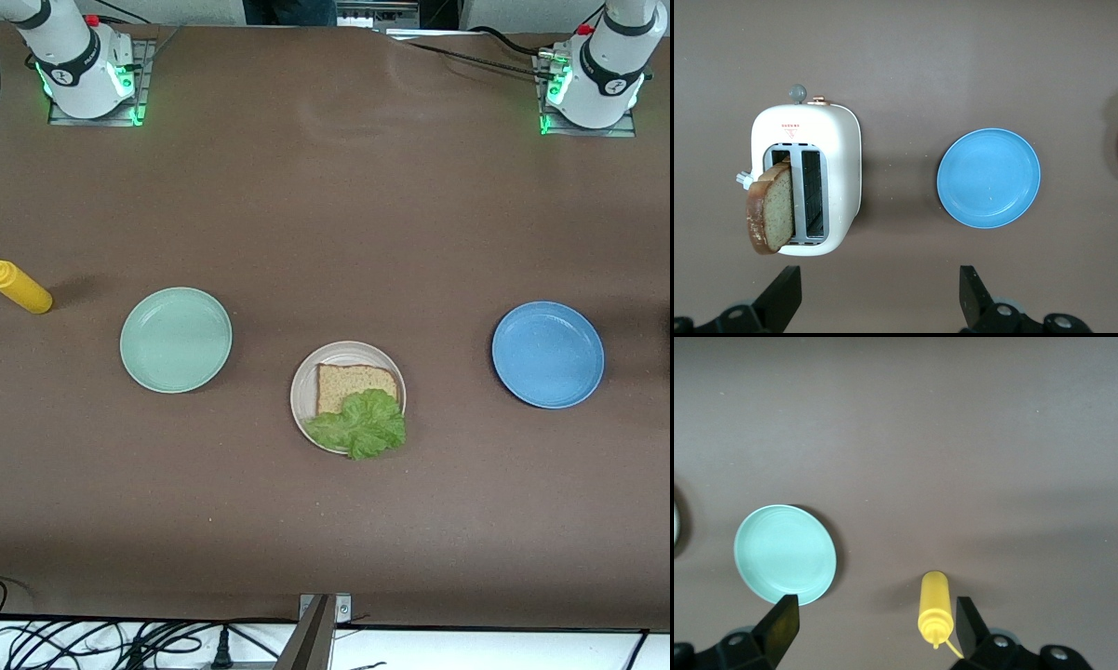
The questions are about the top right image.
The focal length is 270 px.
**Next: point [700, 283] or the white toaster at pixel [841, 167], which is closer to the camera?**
The white toaster at pixel [841, 167]

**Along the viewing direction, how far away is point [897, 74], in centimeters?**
About 49.6 centimeters

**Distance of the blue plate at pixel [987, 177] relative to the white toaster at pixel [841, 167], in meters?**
About 0.299 meters

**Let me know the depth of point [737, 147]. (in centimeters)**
About 52.7 centimeters

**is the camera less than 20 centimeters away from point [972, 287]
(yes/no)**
Yes

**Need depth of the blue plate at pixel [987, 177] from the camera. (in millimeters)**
About 531 millimeters

